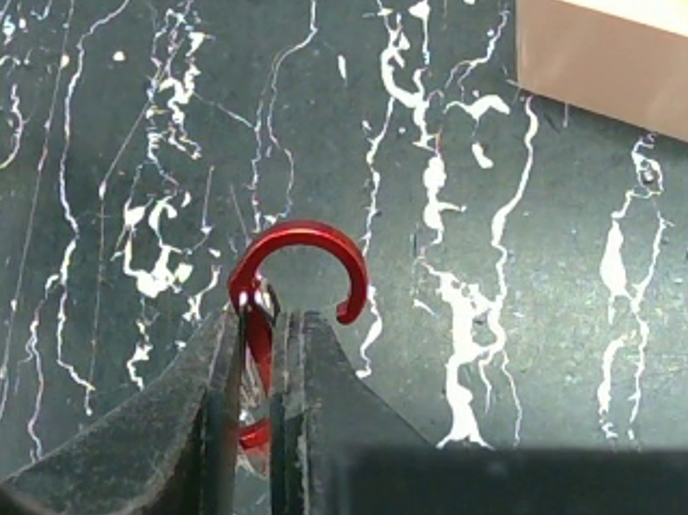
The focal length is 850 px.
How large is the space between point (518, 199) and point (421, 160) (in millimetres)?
41

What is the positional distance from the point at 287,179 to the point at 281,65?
0.050 metres

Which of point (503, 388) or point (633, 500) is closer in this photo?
point (633, 500)

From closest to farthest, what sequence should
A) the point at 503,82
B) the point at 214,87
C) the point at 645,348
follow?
the point at 645,348 < the point at 503,82 < the point at 214,87

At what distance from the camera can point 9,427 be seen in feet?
1.162

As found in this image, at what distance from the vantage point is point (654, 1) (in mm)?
325

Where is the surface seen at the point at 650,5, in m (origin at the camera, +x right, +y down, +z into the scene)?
(0.117, -0.097, 0.325)

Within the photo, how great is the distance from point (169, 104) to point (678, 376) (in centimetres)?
23.0

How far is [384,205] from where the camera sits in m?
0.338

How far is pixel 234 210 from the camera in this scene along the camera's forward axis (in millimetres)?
350

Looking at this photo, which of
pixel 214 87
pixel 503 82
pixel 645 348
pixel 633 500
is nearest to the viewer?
pixel 633 500

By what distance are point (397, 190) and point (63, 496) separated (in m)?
0.276

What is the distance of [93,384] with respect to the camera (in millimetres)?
350

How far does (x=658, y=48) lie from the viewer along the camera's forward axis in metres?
0.253

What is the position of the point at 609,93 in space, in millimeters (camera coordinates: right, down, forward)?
(94, -59, 304)

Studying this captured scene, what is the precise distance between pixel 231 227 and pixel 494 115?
11.5 cm

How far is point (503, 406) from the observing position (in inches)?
12.52

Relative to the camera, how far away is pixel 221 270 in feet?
1.140

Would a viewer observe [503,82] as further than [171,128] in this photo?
No

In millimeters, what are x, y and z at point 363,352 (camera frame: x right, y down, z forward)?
(7, 36, 330)

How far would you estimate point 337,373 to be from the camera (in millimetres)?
105

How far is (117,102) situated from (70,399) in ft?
0.426

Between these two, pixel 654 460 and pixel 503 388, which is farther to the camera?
pixel 503 388
